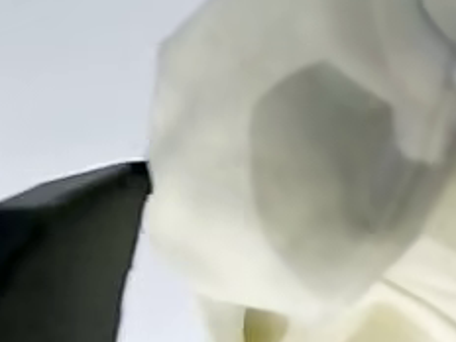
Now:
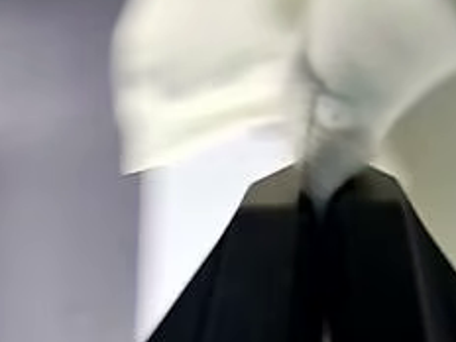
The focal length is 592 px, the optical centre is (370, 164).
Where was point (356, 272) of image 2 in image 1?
on the gripper
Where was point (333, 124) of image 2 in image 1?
moved
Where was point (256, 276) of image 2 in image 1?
on the gripper
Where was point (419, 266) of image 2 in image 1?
on the gripper
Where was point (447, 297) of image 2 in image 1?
on the gripper
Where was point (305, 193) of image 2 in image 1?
on the gripper
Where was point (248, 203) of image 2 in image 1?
on the gripper
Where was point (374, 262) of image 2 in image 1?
on the gripper
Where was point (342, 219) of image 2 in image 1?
on the gripper
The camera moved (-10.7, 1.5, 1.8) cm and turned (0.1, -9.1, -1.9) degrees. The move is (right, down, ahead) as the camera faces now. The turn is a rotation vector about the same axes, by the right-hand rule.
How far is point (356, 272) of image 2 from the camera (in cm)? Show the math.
Match in image 1: it moves with the camera, so can't triangulate
Depth by eye ≈ 6.8 cm
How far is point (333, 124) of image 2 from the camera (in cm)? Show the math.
Match in image 1: it moved, so can't triangulate
Depth by eye ≈ 8.8 cm
